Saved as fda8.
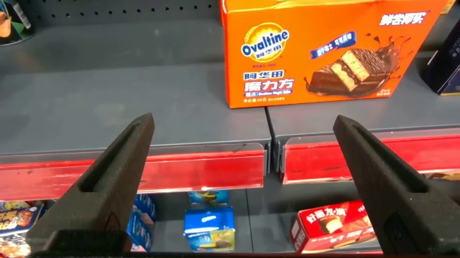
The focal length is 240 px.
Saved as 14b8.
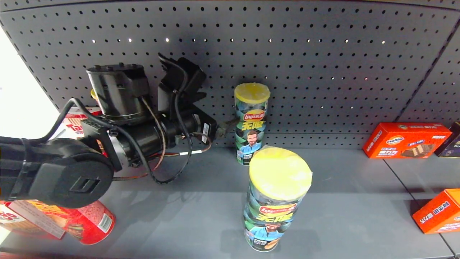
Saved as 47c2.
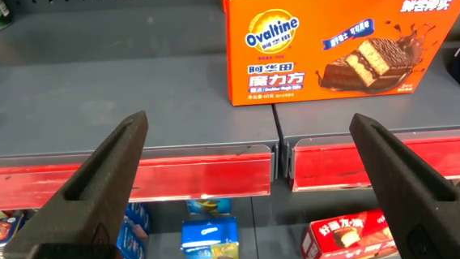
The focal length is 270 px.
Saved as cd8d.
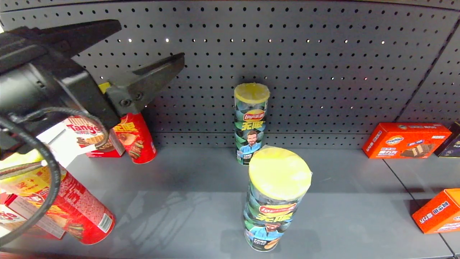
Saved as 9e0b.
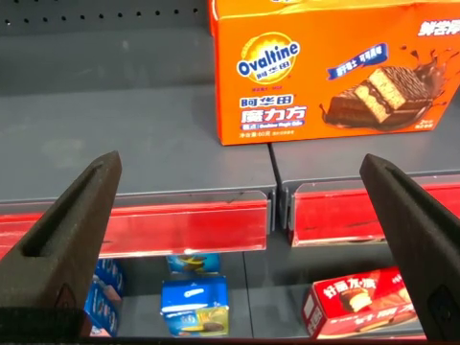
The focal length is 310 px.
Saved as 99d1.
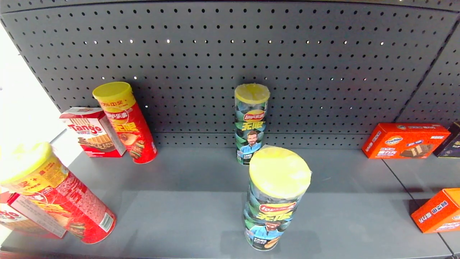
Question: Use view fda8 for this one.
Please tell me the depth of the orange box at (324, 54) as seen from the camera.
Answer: 20.9 centimetres

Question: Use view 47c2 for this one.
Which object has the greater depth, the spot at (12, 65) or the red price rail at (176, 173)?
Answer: The spot at (12, 65)

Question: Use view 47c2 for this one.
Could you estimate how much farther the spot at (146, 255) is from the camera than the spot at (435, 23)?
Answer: 36.4 centimetres

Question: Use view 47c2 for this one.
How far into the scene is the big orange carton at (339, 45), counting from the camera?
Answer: 21.0 centimetres

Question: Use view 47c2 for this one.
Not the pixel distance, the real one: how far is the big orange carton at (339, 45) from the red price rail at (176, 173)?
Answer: 16.9 centimetres

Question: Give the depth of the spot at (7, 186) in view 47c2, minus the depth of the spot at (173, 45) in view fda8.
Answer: -12.7 centimetres

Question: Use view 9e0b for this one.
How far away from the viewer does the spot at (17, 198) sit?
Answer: 22.3 centimetres

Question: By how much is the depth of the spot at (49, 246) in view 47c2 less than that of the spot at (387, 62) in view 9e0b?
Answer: 15.0 centimetres

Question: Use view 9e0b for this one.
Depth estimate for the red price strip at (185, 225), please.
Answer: 22.5 centimetres

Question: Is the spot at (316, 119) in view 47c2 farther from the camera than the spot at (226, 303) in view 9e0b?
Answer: No

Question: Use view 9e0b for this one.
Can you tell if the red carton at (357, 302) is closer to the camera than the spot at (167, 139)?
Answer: No

